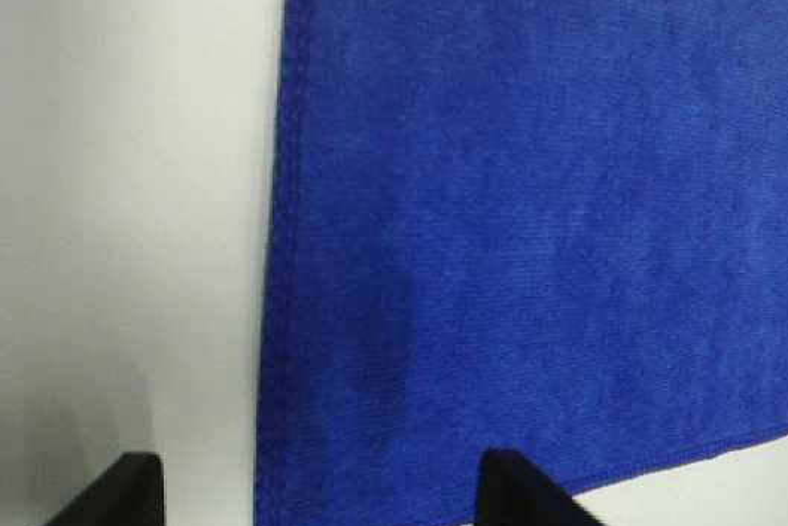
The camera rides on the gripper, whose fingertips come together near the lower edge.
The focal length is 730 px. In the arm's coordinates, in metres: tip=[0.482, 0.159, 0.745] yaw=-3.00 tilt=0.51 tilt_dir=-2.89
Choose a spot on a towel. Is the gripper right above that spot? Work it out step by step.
Towel: at (535, 243)
Going straight down, the gripper lands at: (267, 453)
Offset right in the image ~ 0.067 m
Offset up in the image ~ 0.033 m
Image right, in the arm's axes = (cos(yaw), sin(yaw)) = (cos(-3.00), sin(-3.00)) = (-0.990, -0.141)
Image up, in the arm's axes = (-sin(yaw), cos(yaw)) = (0.141, -0.990)
Move = offset right * image right + offset up * image up = 0.067 * (-0.990, -0.141) + 0.033 * (0.141, -0.990) = (-0.062, -0.042) m
Target = tip + move = (0.482, 0.159) + (-0.062, -0.042) = (0.420, 0.117) m
Length of the move = sqrt((-0.062)**2 + (-0.042)**2) = 0.075 m
Lined up (within 0.02 m)? 0.075 >= 0.02, so no
